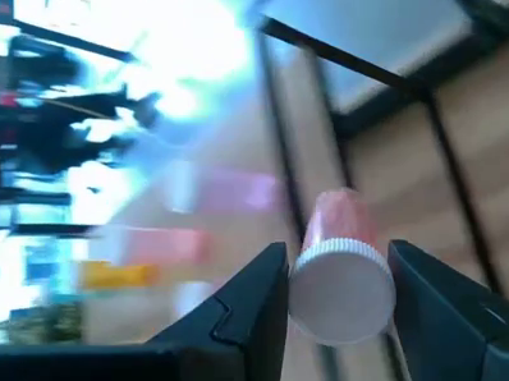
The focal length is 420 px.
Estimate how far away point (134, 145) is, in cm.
289.6
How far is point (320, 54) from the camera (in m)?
0.244
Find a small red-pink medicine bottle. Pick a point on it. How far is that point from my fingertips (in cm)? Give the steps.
Where the fingertips would meet: pixel (344, 257), depth ≈ 10.9 cm
Small red-pink medicine bottle: pixel (342, 284), depth ≈ 9.4 cm
Forward = object depth - fingertip depth = 9.4 - 10.9 = -1.5 cm
Right of the fingertips ≈ -0.2 cm
Down from the fingertips ≈ 0.4 cm
Straight-line distance = sqrt(forward^2 + right^2 + down^2) = sqrt((-1.5)^2 + (-0.2)^2 + 0.4^2) = 1.6 cm
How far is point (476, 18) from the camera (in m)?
0.298
